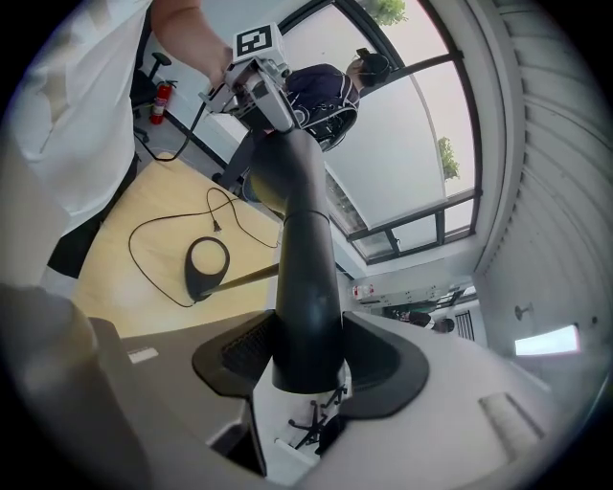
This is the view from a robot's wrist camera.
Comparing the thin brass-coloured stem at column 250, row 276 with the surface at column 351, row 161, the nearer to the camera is the thin brass-coloured stem at column 250, row 276.
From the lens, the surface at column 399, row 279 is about 2.2m away.
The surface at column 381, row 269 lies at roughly 2.6m from the camera.
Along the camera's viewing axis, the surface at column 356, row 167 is 1.5m out.
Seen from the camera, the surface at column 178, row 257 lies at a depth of 0.3m.
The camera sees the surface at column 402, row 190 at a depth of 1.6m.
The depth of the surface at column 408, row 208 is 1.7m.
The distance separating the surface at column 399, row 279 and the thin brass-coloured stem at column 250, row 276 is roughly 2.7m.
